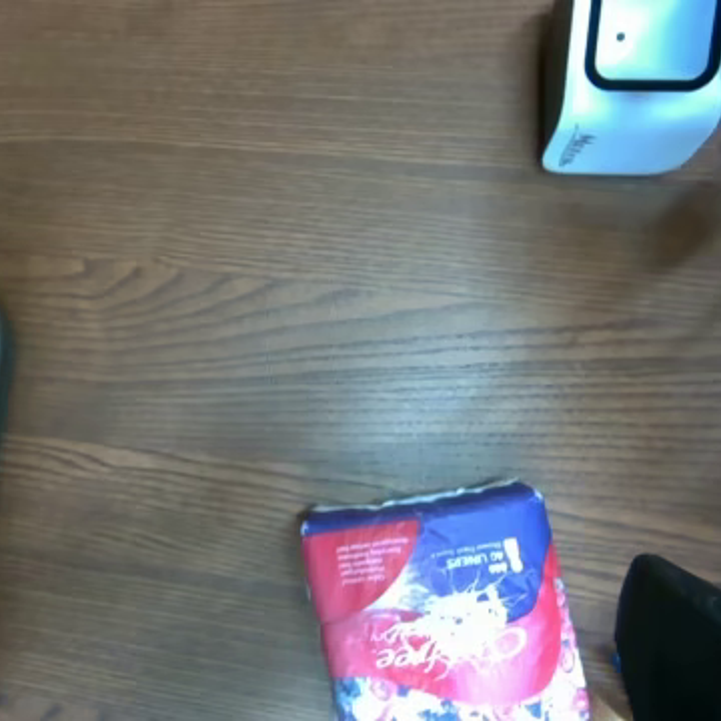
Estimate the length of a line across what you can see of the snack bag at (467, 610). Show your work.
Physical size ≈ 12.9 cm
Opposite edges: (323, 631), (565, 597)
Size in the image = √((565 − 323)² + (631 − 597)²) = 244 px
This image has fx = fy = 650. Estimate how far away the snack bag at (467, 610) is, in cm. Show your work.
Depth = focal length × physical size / size in the image = 650 × 12.9 / 244 = 34.4 cm
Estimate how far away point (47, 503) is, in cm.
42.6
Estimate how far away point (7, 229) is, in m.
0.46
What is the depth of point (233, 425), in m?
0.42
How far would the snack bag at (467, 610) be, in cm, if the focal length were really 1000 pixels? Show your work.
Depth = focal length × physical size / size in the image = 1000 × 12.9 / 244 = 52.9 cm
